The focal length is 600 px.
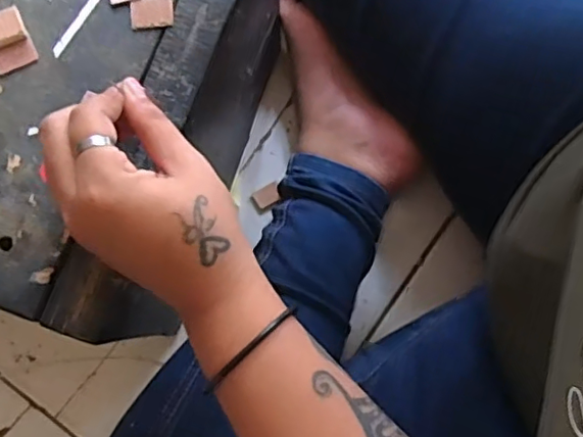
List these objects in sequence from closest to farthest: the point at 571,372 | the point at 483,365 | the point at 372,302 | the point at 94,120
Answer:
the point at 571,372 → the point at 94,120 → the point at 483,365 → the point at 372,302

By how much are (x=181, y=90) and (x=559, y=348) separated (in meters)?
0.231

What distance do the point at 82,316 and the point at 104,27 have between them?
0.538ft

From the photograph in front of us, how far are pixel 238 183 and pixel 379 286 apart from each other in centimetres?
15.3

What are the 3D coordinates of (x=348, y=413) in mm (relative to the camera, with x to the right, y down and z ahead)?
(26, 87, 271)

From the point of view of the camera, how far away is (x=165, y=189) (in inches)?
10.61

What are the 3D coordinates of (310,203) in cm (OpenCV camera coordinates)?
(1.5, -1.2, 47.0)

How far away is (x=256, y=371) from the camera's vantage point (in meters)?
0.274

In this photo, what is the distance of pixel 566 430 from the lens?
20.9cm

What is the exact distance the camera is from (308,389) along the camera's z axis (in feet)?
0.892

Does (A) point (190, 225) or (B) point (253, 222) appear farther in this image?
(B) point (253, 222)

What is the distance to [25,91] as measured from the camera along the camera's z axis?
0.336 meters

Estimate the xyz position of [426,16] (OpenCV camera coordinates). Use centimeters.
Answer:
(9.8, -14.7, 42.9)

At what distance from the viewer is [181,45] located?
341 mm

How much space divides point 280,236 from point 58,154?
21.9 cm

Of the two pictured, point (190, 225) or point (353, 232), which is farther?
point (353, 232)

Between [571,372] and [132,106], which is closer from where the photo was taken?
[571,372]

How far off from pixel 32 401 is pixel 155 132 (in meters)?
0.337

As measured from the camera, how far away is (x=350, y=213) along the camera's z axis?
0.466 meters

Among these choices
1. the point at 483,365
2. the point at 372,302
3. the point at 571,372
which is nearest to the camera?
the point at 571,372

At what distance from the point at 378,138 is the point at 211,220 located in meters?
0.237

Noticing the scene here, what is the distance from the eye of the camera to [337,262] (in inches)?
17.91

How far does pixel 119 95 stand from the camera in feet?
0.945
